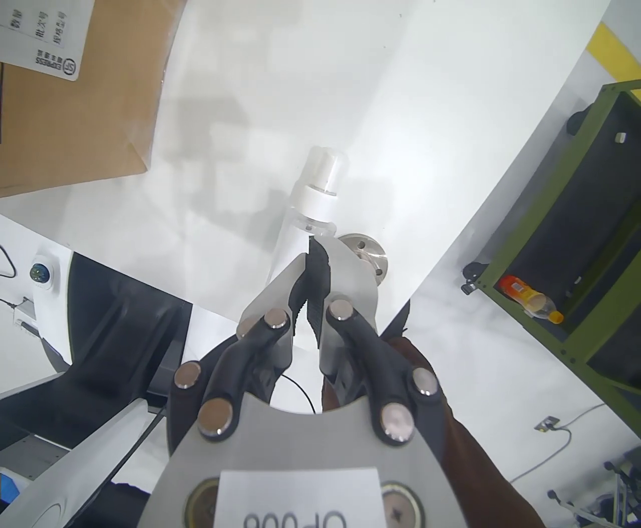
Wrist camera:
In the real scene, point (435, 81) and point (377, 240) are separated by 12.1 centimetres, point to point.
Point (109, 161) appears at a camera distance of 14.8 centimetres.
In this image, the depth of point (225, 358) is roughly 7.3 centimetres.
The actual distance between point (274, 218) and point (233, 497) is close to 17.6 centimetres.
In this image, point (435, 81) is behind point (277, 410) by roughly 9.4 centimetres.
Seen from the camera, point (274, 218) lies at a depth of 20.1 centimetres.
The camera sees point (377, 240) at a depth of 20.2 centimetres.
